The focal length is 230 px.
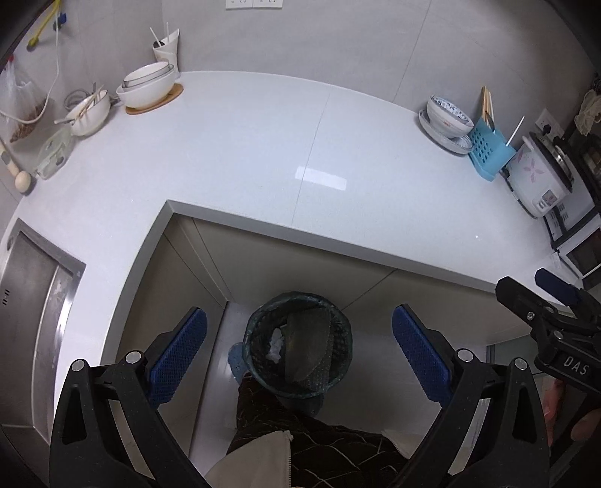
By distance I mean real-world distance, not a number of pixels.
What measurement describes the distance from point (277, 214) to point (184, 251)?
278 mm

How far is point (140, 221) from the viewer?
0.986ft

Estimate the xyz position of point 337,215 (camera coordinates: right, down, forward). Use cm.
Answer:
(5.9, -4.9, 34.6)

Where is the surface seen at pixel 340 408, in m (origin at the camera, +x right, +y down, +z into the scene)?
(0.194, 0.753, 0.880)

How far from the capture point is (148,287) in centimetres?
35.3

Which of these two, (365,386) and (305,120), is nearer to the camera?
(305,120)

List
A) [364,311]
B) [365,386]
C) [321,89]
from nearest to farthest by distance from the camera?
[321,89]
[364,311]
[365,386]

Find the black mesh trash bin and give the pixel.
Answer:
[299, 345]

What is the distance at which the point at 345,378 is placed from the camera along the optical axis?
948mm

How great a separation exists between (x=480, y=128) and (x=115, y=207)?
909 mm

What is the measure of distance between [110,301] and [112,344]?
6.3 cm

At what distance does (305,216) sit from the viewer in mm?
337

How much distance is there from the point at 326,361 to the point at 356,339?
55.7cm

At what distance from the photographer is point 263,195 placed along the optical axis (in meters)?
0.346

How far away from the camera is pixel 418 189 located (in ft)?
1.318

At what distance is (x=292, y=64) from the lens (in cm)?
53.3

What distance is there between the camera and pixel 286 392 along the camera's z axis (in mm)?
490

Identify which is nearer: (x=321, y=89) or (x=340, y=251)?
(x=340, y=251)
